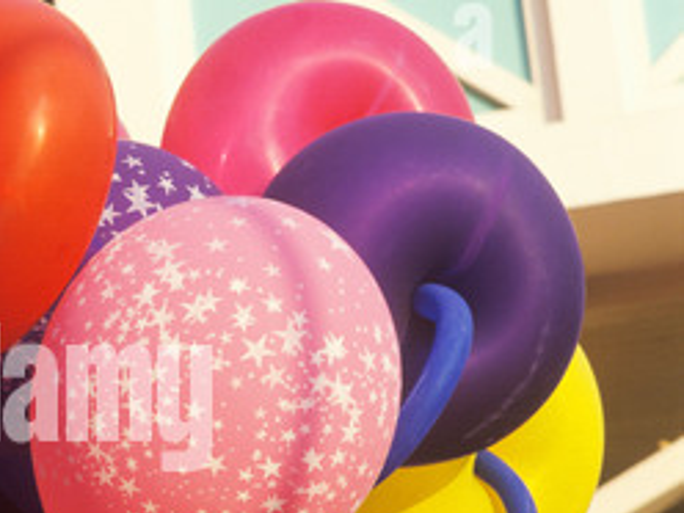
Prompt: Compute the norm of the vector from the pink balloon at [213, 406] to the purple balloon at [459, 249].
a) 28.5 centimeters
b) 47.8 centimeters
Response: a

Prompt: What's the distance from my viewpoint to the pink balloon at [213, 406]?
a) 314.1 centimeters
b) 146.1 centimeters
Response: b

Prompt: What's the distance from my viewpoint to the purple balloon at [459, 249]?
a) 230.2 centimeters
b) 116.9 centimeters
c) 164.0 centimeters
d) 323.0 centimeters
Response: c

